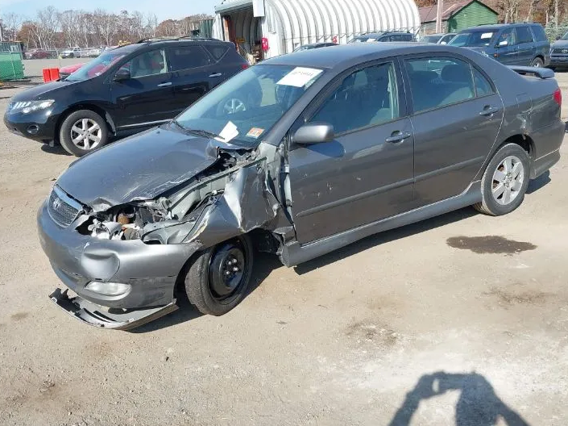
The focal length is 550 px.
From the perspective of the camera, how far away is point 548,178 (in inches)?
266

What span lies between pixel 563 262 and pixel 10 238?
5.07 metres

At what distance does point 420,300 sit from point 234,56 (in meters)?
7.08

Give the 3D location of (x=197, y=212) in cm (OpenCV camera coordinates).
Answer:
(-56, 0, 356)

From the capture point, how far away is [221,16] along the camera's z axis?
32.4 metres

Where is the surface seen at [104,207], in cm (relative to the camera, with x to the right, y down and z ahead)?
(-117, -3, 355)

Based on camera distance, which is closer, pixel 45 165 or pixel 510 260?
pixel 510 260

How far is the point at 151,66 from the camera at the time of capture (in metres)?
9.10

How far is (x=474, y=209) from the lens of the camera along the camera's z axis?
5.66m

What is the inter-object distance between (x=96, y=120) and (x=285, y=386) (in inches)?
268

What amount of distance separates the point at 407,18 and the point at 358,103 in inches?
1156

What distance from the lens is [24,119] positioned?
8398 millimetres

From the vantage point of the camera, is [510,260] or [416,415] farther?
[510,260]

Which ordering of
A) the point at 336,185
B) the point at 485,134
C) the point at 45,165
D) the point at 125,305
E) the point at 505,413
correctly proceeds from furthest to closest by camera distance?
1. the point at 45,165
2. the point at 485,134
3. the point at 336,185
4. the point at 125,305
5. the point at 505,413

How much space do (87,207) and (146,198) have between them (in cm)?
47

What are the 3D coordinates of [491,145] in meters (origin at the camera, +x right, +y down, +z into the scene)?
(1.89, -0.61, 5.07)

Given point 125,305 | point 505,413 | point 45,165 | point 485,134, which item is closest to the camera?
point 505,413

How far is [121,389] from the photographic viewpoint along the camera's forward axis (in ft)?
10.5

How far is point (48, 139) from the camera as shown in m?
8.60

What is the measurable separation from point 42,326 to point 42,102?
5588 mm

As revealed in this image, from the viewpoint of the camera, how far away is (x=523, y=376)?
315 cm

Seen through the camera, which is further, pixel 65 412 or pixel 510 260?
pixel 510 260

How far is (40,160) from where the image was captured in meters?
8.53
